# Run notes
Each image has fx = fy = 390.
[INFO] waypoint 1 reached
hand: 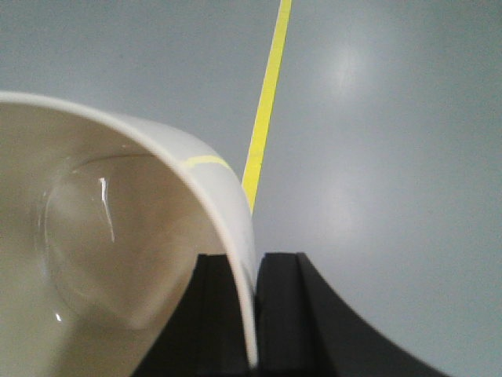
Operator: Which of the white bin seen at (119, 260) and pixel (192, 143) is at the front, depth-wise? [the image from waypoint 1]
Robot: pixel (192, 143)
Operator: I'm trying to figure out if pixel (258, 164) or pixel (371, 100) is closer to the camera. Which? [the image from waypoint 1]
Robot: pixel (258, 164)
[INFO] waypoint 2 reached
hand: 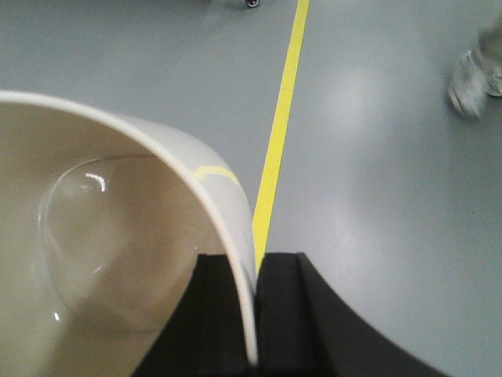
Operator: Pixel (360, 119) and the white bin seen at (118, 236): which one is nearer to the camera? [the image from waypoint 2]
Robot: the white bin seen at (118, 236)
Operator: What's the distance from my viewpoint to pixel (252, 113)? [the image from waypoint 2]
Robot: 4.9 ft
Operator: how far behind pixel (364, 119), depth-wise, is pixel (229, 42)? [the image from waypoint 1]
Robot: 0.8 ft
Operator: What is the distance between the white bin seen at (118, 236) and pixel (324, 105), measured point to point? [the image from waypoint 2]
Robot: 4.7 ft
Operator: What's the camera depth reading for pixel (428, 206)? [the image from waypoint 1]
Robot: 4.1 ft
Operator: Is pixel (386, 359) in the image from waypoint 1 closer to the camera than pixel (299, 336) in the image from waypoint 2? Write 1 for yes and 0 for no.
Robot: 1
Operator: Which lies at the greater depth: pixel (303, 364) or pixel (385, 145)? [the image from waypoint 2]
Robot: pixel (385, 145)
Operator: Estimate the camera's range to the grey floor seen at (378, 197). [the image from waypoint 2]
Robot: 4.2 ft
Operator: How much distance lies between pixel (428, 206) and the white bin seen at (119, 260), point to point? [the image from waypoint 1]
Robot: 4.1 ft
